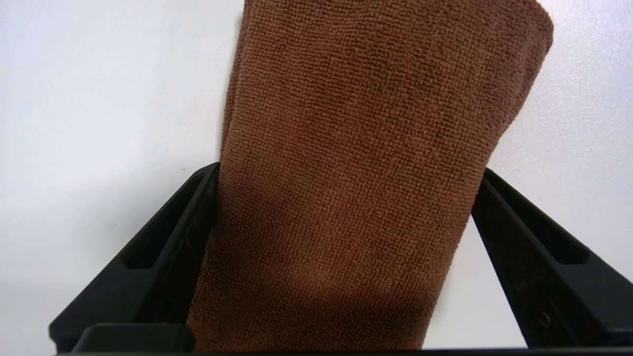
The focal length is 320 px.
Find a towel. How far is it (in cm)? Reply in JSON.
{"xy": [379, 84], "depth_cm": 8.8}
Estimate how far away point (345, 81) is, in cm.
9.1
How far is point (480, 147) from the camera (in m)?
0.089
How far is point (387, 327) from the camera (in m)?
0.101
